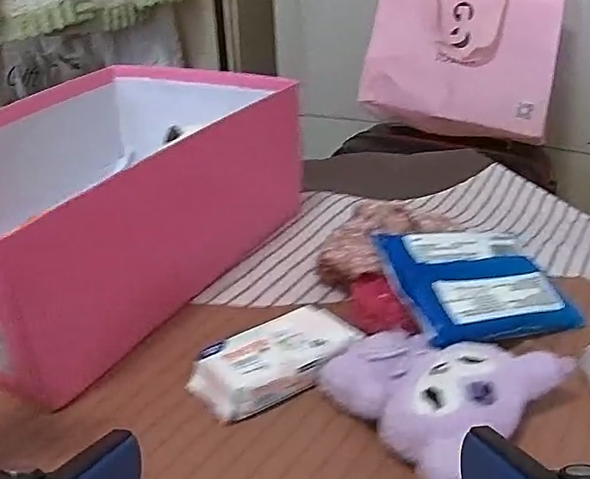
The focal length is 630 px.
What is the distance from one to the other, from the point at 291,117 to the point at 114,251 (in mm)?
199

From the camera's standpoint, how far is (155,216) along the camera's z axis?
37.1 cm

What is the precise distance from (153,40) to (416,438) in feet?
4.35

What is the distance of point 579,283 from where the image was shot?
42.3cm

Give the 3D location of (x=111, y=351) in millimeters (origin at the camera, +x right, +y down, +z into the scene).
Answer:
(-107, 64, 361)

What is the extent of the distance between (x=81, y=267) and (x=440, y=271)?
197 millimetres

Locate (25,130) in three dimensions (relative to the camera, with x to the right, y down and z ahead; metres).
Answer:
(-0.226, -0.095, 0.504)

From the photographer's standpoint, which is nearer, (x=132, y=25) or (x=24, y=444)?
(x=24, y=444)

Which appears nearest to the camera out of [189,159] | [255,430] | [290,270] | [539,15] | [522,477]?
[522,477]

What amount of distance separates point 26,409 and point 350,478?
0.604ft

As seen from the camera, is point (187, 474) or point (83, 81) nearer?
point (187, 474)

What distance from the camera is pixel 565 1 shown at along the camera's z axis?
0.97m

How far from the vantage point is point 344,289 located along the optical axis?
430mm

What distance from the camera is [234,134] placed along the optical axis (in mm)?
424

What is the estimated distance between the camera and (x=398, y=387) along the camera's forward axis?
11.64 inches

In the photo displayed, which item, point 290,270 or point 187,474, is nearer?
point 187,474

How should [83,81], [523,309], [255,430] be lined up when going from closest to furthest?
[255,430], [523,309], [83,81]

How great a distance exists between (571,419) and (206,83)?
1.259 ft

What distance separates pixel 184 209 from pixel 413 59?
72.8 centimetres

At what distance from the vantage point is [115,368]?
362 millimetres

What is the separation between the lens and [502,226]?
53.6cm

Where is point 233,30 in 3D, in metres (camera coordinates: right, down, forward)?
(-0.138, -0.477, 1.410)

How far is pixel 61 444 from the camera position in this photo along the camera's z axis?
30.7cm
